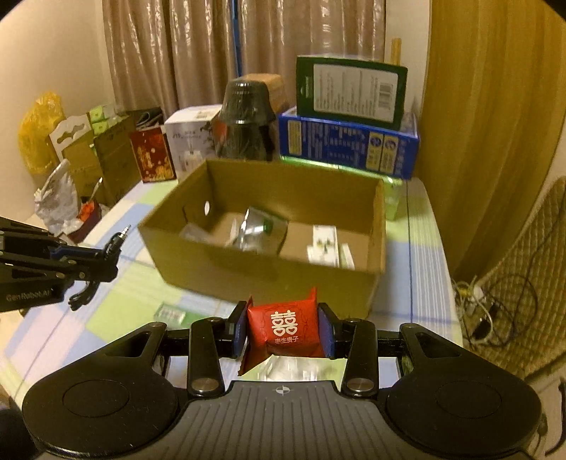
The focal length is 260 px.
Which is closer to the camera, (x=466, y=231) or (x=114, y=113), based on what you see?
(x=466, y=231)

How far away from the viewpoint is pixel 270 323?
12.4 centimetres

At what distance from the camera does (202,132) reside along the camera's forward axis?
54.9 centimetres

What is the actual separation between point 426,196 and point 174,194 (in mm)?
580

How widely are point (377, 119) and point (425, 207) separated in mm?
261

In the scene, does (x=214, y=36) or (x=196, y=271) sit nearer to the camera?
(x=196, y=271)

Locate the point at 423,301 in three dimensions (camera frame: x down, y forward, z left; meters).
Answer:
(0.091, 0.384, -0.230)

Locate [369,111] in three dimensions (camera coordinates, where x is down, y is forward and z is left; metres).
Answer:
(-0.240, 0.416, -0.157)

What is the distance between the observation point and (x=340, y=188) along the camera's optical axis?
17.49 inches

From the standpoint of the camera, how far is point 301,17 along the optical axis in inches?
40.01

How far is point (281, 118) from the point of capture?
1.606ft

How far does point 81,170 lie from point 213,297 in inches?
46.09

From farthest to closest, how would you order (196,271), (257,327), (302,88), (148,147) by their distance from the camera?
(148,147)
(302,88)
(196,271)
(257,327)

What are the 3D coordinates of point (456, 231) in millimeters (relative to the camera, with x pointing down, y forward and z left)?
(-46, 749, -579)

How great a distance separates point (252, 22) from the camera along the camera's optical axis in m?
1.065

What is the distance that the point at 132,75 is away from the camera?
1383 mm

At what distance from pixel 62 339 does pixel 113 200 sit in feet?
3.361

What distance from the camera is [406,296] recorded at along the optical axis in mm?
394

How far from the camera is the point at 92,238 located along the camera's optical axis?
0.524 metres

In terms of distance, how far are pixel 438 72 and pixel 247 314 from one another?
2.259 feet

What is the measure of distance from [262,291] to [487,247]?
34.19 inches

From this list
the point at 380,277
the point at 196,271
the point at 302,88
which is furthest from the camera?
the point at 302,88

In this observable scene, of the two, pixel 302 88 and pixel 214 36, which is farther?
pixel 214 36
